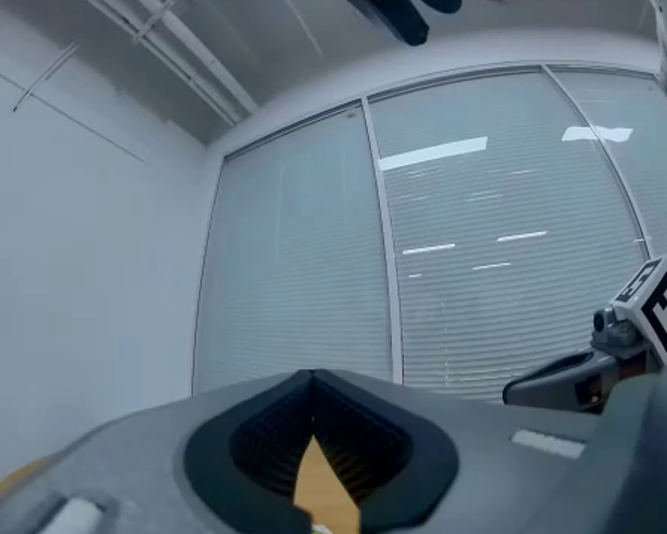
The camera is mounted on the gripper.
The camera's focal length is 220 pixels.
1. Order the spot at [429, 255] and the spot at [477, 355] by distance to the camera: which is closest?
the spot at [477, 355]
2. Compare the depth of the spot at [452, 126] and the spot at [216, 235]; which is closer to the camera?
the spot at [452, 126]
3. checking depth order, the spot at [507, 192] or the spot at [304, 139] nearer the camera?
the spot at [507, 192]
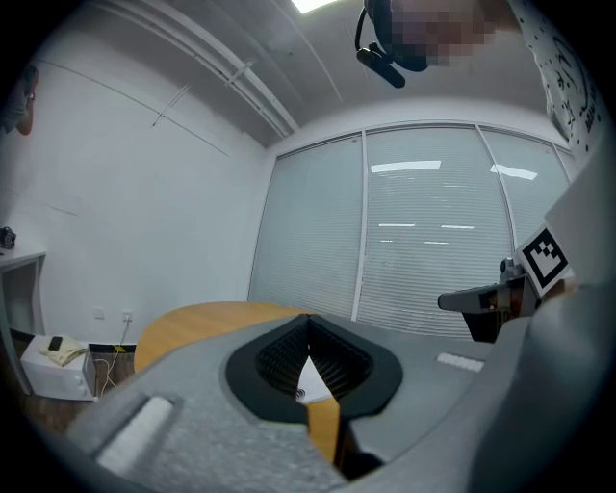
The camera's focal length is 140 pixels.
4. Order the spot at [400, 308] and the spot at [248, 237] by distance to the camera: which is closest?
the spot at [400, 308]
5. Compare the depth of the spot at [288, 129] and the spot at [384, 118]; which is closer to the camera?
the spot at [384, 118]
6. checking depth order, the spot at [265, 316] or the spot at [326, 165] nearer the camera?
the spot at [265, 316]
